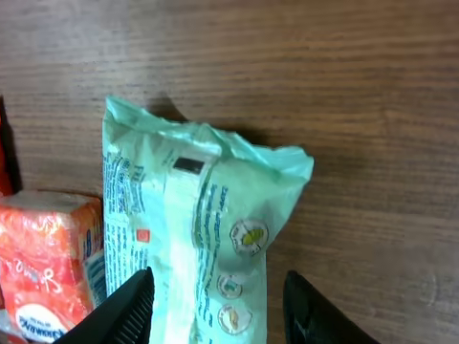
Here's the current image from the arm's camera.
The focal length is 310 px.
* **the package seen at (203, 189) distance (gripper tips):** 29 millimetres
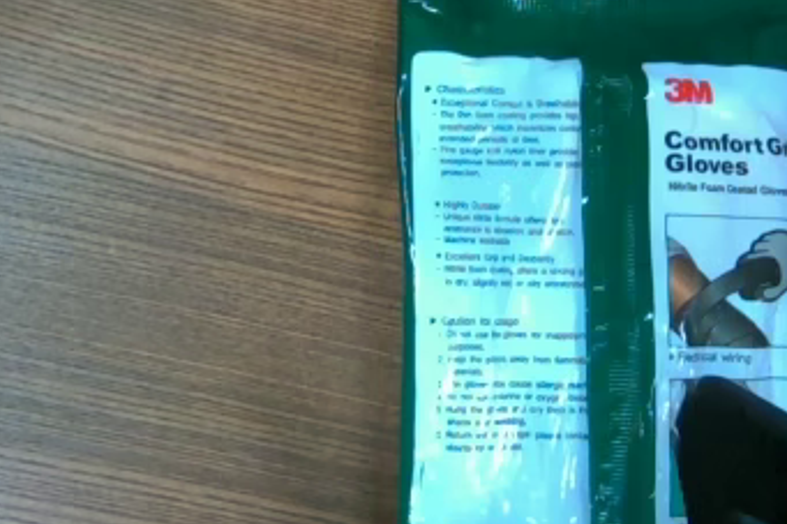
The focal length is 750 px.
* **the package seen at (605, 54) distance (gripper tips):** 183 millimetres
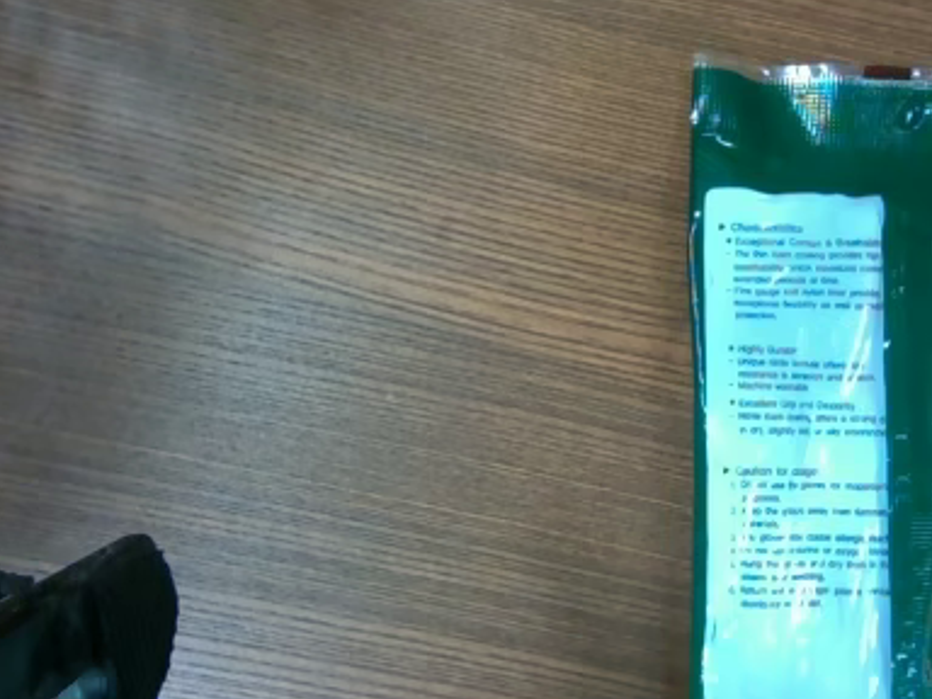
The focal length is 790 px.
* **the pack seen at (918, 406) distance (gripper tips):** 160 millimetres
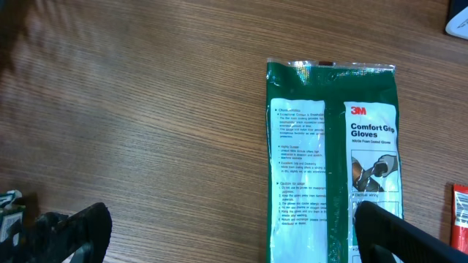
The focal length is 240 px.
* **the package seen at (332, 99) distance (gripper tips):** 183 millimetres
